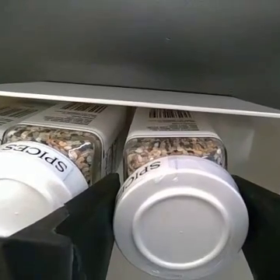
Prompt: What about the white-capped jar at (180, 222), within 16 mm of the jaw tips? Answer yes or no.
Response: No.

